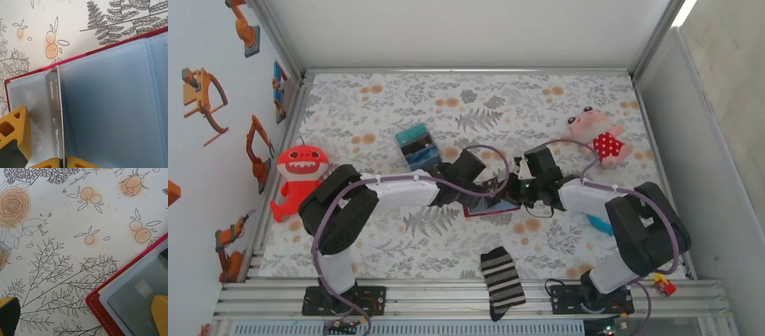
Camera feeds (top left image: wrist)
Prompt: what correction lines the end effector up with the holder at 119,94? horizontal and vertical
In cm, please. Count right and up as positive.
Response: [+2.9, +3.6]

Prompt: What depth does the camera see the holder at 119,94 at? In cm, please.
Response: 9.1

